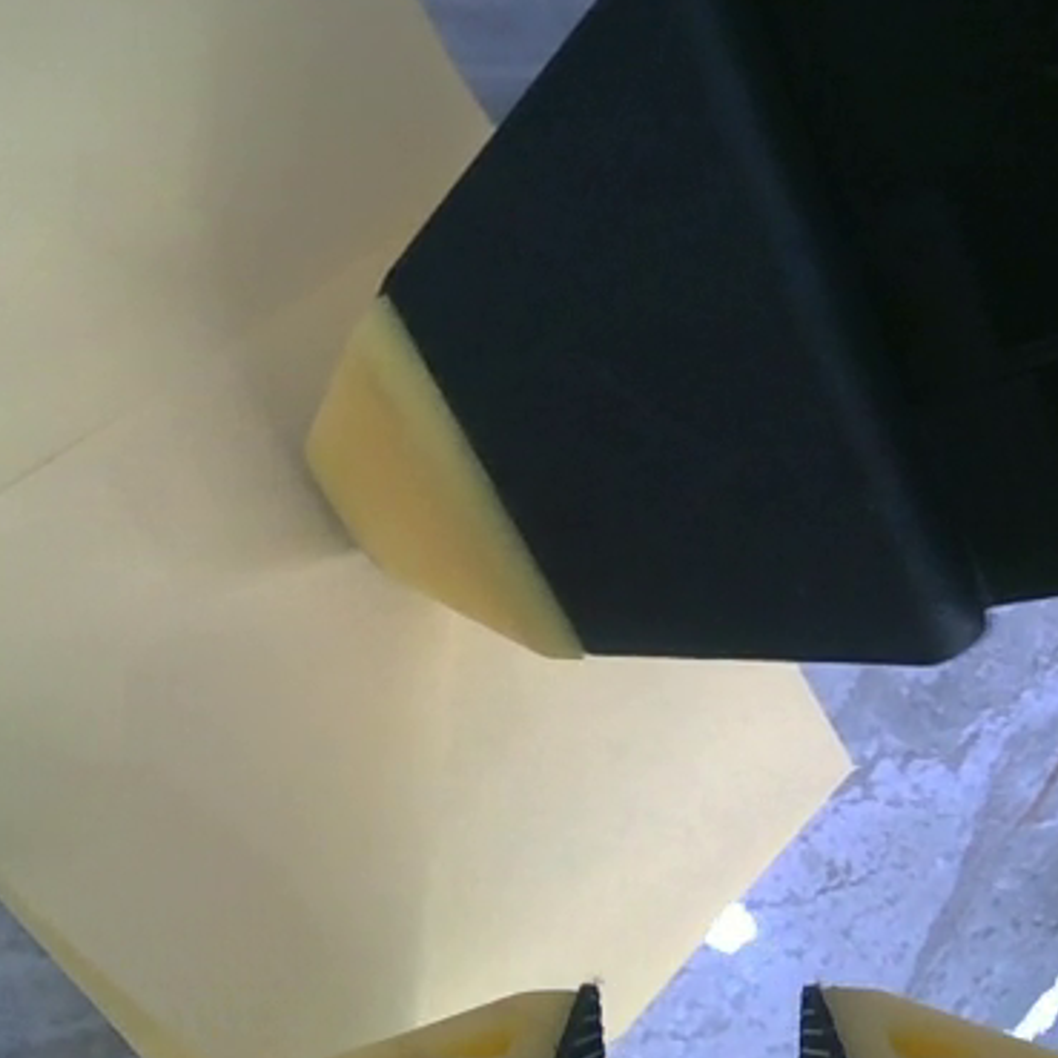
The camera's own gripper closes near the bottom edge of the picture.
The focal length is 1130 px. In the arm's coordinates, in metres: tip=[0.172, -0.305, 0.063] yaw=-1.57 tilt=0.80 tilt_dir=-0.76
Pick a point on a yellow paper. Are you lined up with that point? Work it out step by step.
Yellow paper: at (311, 809)
Going straight down, the gripper lands at: (458, 954)
Gap right in the image ≈ -0.018 m
Gap up in the image ≈ 0.018 m
Image right, in the arm's axes = (cos(yaw), sin(yaw)) = (cos(-1.57), sin(-1.57)) = (0.001, -1.000)
Image up, in the arm's axes = (-sin(yaw), cos(yaw)) = (1.000, 0.001)
Move = gap right × image right + gap up × image up = -0.018 × (0.001, -1.000) + 0.018 × (1.000, 0.001) = (0.018, 0.018) m
New position = tip + move = (0.172, -0.305) + (0.018, 0.018) = (0.190, -0.287) m
Distance to move = √(0.018² + 0.018²) = 0.025 m
Lined up (within 0.02 m)? 0.025 ≥ 0.02, so no
